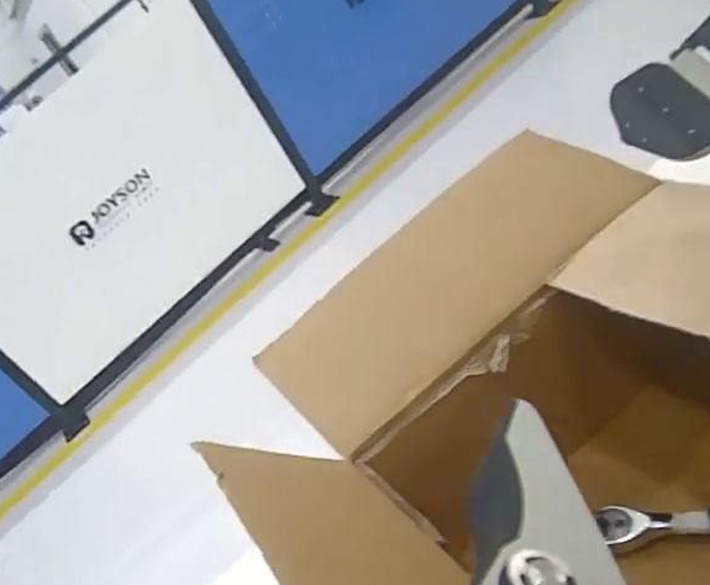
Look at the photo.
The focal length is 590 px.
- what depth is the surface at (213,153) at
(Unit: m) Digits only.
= 2.39
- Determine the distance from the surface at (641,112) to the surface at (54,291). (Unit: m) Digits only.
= 2.22
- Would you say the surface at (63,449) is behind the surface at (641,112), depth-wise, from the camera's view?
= Yes
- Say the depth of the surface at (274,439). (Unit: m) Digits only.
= 1.67
